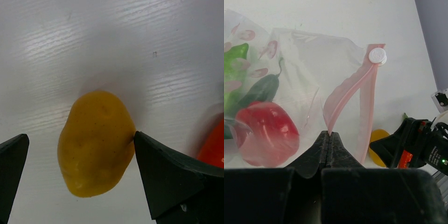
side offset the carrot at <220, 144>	Right 12 cm
